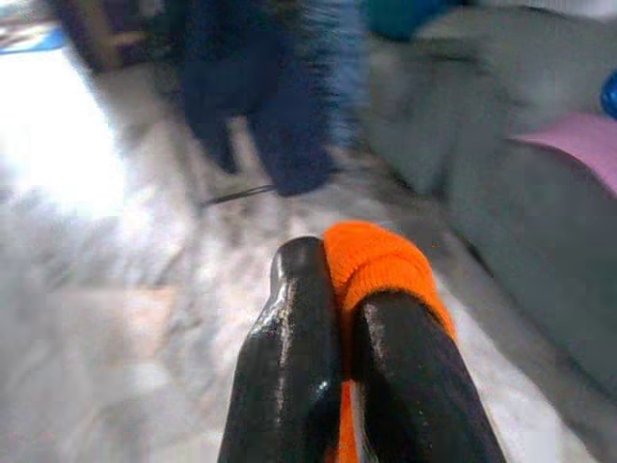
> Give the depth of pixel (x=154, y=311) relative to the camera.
93 centimeters.
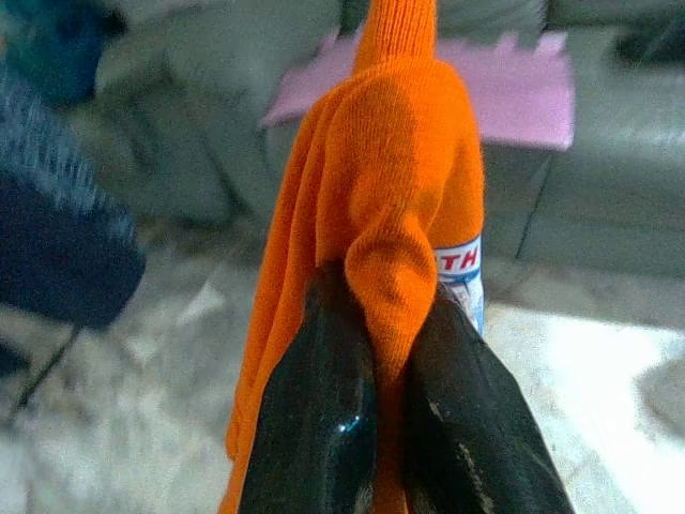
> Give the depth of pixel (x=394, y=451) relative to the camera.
7 centimeters.
